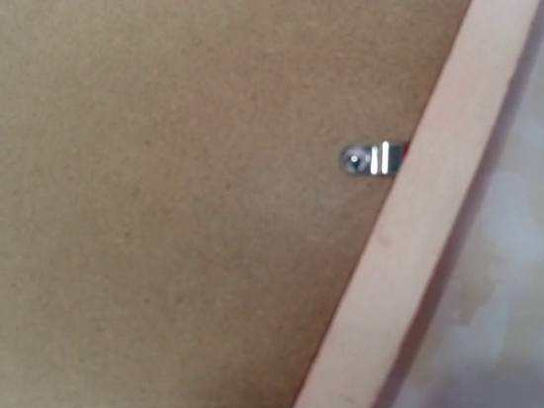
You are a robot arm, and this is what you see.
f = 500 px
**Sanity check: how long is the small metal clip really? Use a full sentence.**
Lengthwise, the small metal clip comes in at around 15 mm.

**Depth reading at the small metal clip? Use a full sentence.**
The picture puts the small metal clip at a depth of 122 mm.

